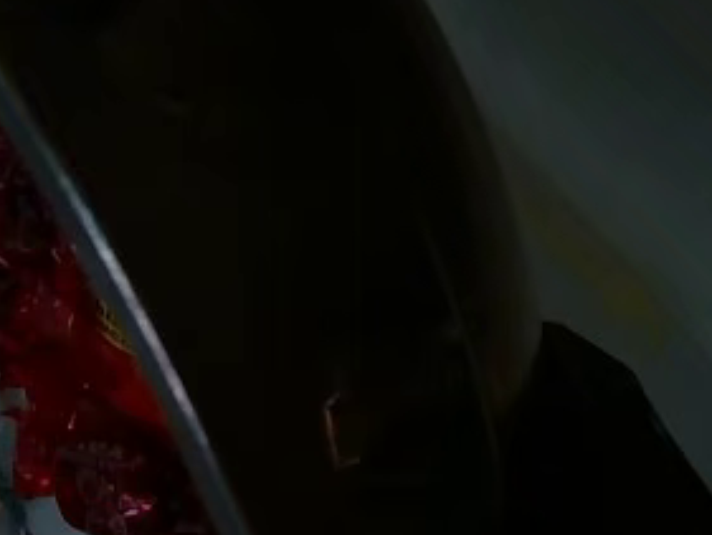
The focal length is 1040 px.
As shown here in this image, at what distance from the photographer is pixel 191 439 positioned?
59 millimetres

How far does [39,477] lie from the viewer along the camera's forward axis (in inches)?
6.58

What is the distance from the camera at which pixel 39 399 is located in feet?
0.511

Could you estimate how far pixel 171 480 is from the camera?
0.476 feet

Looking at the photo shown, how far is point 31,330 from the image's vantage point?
14.9cm

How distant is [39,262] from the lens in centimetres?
14.3

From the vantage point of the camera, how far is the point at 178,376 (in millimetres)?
59

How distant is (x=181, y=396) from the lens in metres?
0.059
